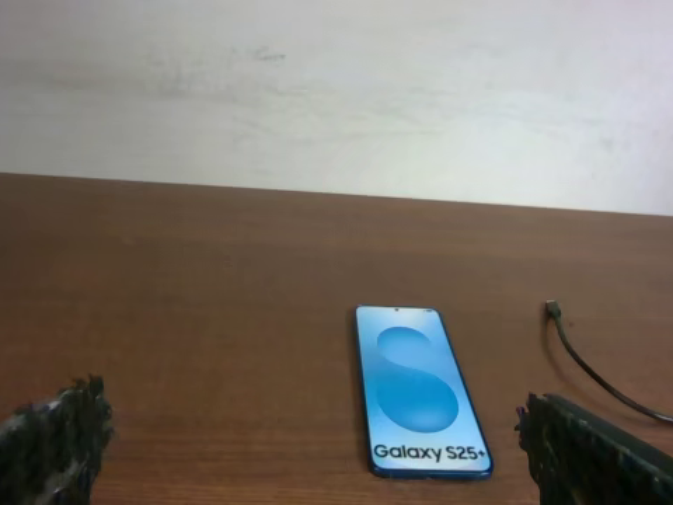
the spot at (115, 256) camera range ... 17.7 in.
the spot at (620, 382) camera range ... 14.2 in.
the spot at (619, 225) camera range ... 24.6 in.
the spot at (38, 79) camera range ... 21.2 in.
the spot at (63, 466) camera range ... 3.3 in.
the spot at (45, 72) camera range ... 21.1 in.
